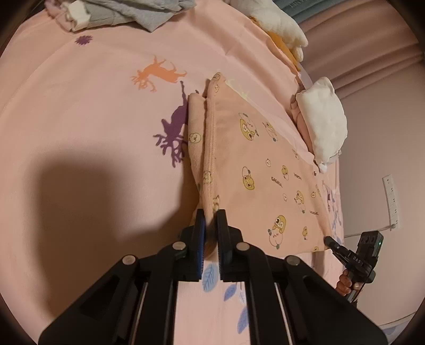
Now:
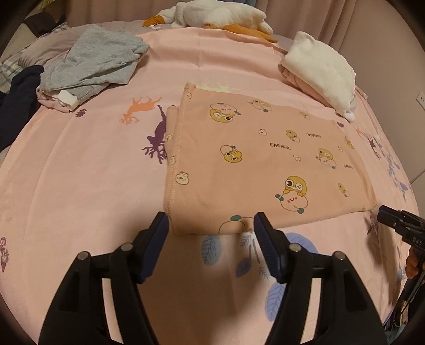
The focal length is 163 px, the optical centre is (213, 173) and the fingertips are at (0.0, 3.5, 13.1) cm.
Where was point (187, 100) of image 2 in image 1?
[214, 94]
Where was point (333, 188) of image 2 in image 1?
[299, 230]
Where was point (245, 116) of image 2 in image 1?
[260, 139]
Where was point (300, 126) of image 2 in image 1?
[291, 164]
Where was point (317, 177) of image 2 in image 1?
[292, 219]
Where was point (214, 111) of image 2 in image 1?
[242, 121]
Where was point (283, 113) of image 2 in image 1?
[283, 147]
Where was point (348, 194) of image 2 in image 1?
[307, 237]
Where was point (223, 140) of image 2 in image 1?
[244, 161]
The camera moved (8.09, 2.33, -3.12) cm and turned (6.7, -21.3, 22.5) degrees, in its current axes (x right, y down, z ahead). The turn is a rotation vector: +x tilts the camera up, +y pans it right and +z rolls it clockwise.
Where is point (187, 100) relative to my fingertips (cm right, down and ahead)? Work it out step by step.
Match in image 1: (214, 94)
Lens distortion: small
With the camera's turn undone = (214, 94) rotated by (-6.7, 21.3, -22.5) degrees = (247, 107)
Disparity in x = 247 − 187 = 60 px
Pixels from centre = 247 − 213 = 34 px
Depth = (focal length × move right − pixels from centre × move ahead) / disparity = (163 × 8.09 − 34 × (-3.12)) / 60 = (1318.67 − (-106.08)) / 60 = 1424.75 / 60 = 23.7 cm
Right of the camera ≈ -4.1 cm
Down from the camera ≈ -11.6 cm
From the fingertips = (right, down, depth) − fingertips = (-4.1, -11.6, 23.7) − (0.0, 3.5, 13.1) = (-4.1, -15.1, 10.6) cm
Is that point where the fingertips would close? no
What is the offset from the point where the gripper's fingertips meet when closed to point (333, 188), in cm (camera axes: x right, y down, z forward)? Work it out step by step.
Match in image 1: (299, 230)
Lens distortion: large, but it mostly cancels out here
With the camera's turn undone = (299, 230) rotated by (-6.7, 21.3, -22.5) degrees = (438, 209)
Disparity in x = 438 − 333 = 105 px
Pixels from centre = 438 − 213 = 225 px
Depth = (focal length × move right − pixels from centre × move ahead) / disparity = (163 × 8.09 − 225 × (-3.12)) / 105 = (1318.67 − (-702)) / 105 = 2020.67 / 105 = 19.2 cm
Right of the camera ≈ 17.7 cm
Down from the camera ≈ 2.2 cm
From the fingertips = (right, down, depth) − fingertips = (17.7, 2.2, 19.2) − (0.0, 3.5, 13.1) = (17.7, -1.3, 6.1) cm
Is that point where the fingertips would close? no
